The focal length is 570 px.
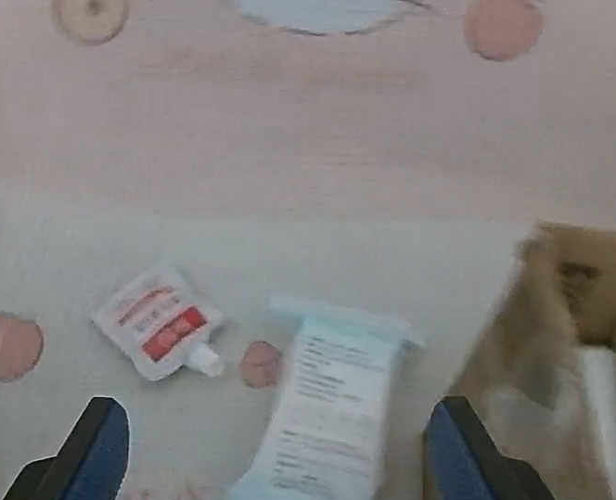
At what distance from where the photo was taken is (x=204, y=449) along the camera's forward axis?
335 mm

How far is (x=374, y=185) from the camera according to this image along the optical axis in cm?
48.5

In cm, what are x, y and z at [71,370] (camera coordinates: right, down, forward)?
(-15.9, 8.2, 35.7)

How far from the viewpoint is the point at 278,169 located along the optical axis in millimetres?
480

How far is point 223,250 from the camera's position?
0.438 meters

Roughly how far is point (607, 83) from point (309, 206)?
0.289 meters

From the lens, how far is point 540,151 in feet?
1.570

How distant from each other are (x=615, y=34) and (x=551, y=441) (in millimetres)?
396

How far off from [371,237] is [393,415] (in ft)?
0.507

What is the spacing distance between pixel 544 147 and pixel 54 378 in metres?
0.441

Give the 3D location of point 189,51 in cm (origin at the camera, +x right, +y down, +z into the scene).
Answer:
(-9.6, -16.4, 44.5)

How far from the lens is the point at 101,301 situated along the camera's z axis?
396mm

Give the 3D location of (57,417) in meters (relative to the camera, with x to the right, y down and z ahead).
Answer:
(-0.162, 0.109, 0.334)

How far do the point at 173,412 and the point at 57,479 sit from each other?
0.279 meters

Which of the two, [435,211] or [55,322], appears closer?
[55,322]

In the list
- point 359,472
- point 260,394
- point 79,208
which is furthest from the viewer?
point 79,208

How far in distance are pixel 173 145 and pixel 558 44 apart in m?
0.343

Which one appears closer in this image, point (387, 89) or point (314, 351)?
point (314, 351)

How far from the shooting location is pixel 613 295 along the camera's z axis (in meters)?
0.234

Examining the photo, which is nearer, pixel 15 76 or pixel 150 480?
pixel 150 480

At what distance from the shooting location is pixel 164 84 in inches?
17.97

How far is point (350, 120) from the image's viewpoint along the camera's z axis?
476 millimetres

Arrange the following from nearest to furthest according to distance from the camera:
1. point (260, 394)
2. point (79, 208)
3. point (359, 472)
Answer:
point (359, 472) < point (260, 394) < point (79, 208)
